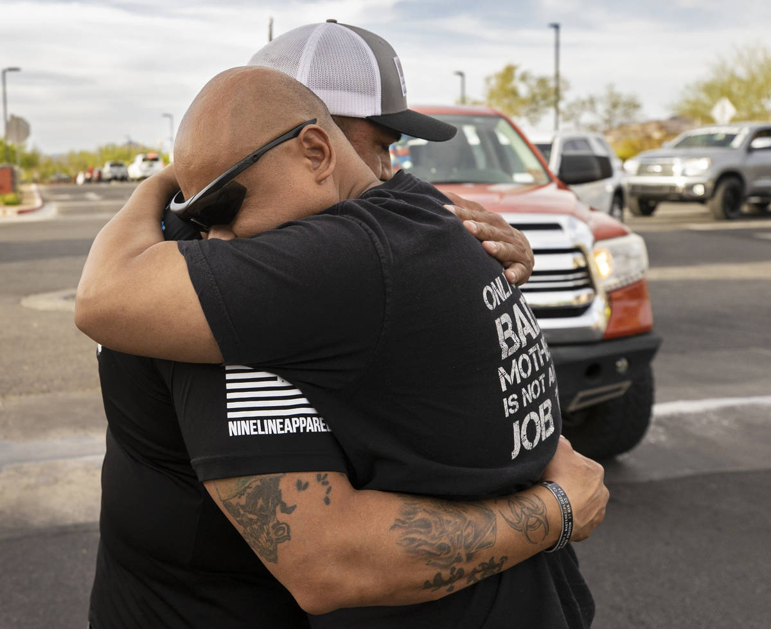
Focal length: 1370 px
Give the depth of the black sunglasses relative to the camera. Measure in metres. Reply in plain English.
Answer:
The black sunglasses lie at roughly 1.19 metres from the camera.
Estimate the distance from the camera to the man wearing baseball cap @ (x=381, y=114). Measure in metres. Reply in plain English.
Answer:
The range from the camera to the man wearing baseball cap @ (x=381, y=114) is 1.41 metres.
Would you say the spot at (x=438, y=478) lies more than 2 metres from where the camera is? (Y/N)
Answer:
N
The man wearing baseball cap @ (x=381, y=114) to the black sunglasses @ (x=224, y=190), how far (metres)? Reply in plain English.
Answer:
In the real scene, the man wearing baseball cap @ (x=381, y=114) and the black sunglasses @ (x=224, y=190) are separated by 0.27 metres, point to point.
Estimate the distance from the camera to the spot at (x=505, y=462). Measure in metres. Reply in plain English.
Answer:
From the viewpoint of this photo, the spot at (x=505, y=462) is 1.25 metres away.
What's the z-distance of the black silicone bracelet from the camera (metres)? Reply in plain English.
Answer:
The camera is separated from the black silicone bracelet by 1.31 metres.
